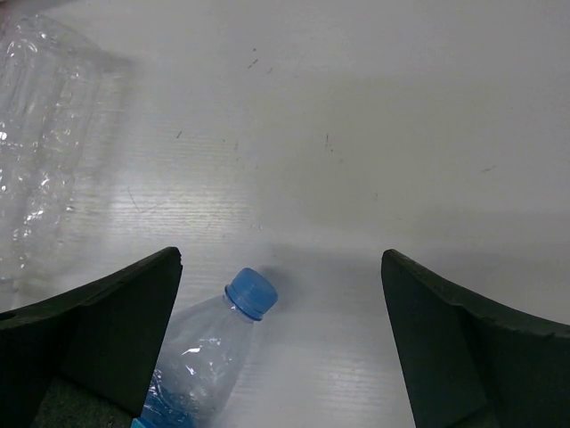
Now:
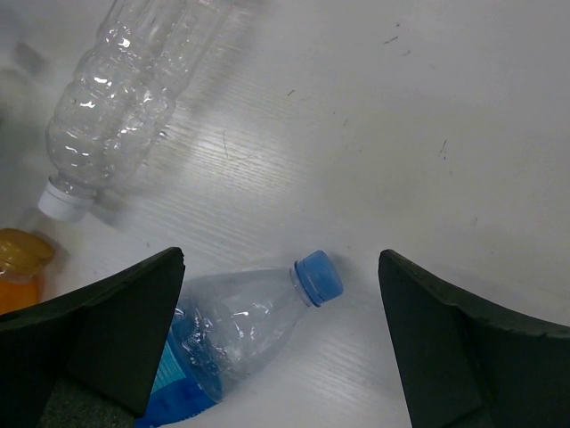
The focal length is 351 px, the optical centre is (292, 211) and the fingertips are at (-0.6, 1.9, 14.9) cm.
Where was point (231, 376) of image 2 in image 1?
[197, 417]
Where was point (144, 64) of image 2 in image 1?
[29, 149]
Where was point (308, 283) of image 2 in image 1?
[241, 301]
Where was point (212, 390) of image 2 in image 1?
out of view
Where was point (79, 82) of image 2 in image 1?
out of view
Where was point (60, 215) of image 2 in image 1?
out of view
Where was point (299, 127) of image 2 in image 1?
[197, 163]
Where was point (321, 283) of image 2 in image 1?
[253, 298]
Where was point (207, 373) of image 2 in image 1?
[172, 422]
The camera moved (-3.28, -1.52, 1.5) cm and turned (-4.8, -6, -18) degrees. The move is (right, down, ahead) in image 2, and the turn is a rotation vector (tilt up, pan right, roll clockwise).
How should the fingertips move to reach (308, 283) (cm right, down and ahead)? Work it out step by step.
Match in image 1: (241, 301)
Lens distortion: small
Corrected for the turn = (241, 301) rotated by (4.8, 6, 18) degrees = (258, 256)
Shift in x = 258 - 308 = -50 px
Pixels from centre = 258 - 292 = -34 px
Depth = (focal length * move right - pixels from centre * move ahead) / shift = (351 * (-3.28) - (-34) * 1.5) / (-50) = (-1151.28 - (-51)) / (-50) = -1100.28 / (-50) = 22.0 cm
Right of the camera = (x - centre x) * depth / focal length = (308 - 292) * 22.0 / 351 = 1.0 cm
Down from the camera = (y - centre y) * depth / focal length = (283 - 211) * 22.0 / 351 = 4.5 cm
From the fingertips = (right, down, depth) - fingertips = (1.0, 4.5, 22.0) - (-0.6, 1.9, 14.9) = (1.6, 2.6, 7.1) cm
Is that point where the fingertips would close? no
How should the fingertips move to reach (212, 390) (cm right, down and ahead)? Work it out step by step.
Match in image 1: out of view, so can't triangulate
Depth ≈ 23.7 cm
Right of the camera ≈ -5.5 cm
Down from the camera ≈ 12.2 cm
From the fingertips = (right, down, depth) - fingertips = (-5.5, 12.2, 23.7) - (-0.6, 1.9, 14.9) = (-4.9, 10.3, 8.8) cm
Is that point where the fingertips would close? no
